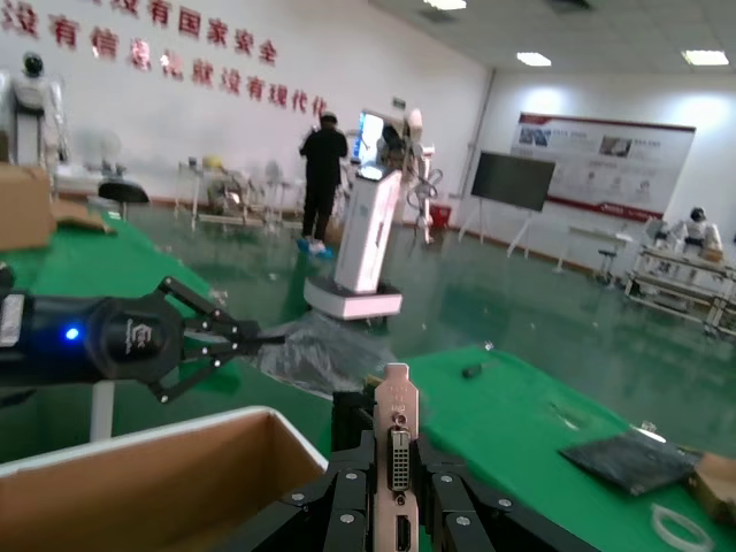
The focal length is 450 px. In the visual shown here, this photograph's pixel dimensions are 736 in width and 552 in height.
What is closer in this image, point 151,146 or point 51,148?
point 51,148

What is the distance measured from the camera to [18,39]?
433.4 centimetres

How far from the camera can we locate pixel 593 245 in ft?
22.138

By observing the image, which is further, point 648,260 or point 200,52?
point 648,260

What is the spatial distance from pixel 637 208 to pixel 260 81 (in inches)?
217.70

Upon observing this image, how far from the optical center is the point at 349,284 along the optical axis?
333.0cm

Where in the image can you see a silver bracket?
(396, 443)

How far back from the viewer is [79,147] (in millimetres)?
4883

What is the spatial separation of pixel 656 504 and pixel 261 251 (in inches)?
175.65

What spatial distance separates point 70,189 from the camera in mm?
3553

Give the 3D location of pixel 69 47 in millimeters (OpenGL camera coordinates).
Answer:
(-3102, 2384, -4591)

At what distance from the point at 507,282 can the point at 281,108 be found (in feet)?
12.585

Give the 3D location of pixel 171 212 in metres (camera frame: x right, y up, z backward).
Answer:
(-2.537, 0.852, -5.735)

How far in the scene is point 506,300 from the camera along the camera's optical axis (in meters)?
4.922

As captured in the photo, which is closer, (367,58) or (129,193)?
(129,193)

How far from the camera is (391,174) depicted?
315.3 cm

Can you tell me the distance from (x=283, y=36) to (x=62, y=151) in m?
3.070

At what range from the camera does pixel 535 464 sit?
939mm
